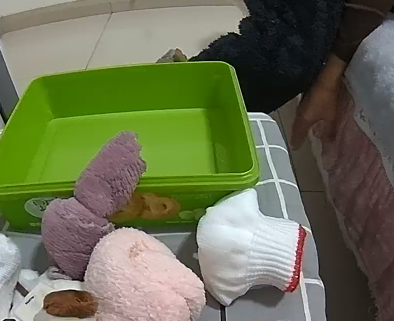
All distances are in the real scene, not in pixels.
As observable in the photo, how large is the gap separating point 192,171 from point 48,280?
0.19 m

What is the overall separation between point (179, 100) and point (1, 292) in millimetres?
317

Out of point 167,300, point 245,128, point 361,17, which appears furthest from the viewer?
point 361,17

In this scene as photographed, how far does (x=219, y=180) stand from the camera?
30.4cm

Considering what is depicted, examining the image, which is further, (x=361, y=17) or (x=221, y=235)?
(x=361, y=17)

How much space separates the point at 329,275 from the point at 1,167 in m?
0.57

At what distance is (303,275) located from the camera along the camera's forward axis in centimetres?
30.5

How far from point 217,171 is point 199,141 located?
55 mm

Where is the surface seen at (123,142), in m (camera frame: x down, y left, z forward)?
(-0.015, 0.059, 0.300)

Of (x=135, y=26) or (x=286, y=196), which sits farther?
(x=135, y=26)

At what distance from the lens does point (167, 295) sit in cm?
23.6

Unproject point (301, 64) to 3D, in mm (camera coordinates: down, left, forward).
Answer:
(-135, -145, 489)

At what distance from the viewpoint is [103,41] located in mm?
1397

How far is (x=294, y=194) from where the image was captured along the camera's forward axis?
377mm

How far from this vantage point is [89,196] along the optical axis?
0.28 m

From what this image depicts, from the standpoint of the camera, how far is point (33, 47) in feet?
4.73

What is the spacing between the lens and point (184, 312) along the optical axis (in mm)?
236
